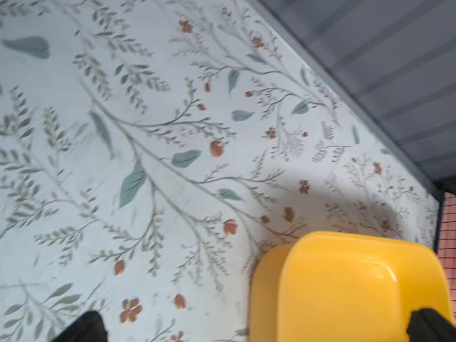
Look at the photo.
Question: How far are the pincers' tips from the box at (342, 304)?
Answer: 289 millimeters

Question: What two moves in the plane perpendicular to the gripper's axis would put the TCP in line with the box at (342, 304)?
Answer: right 96 millimeters, then down 212 millimeters

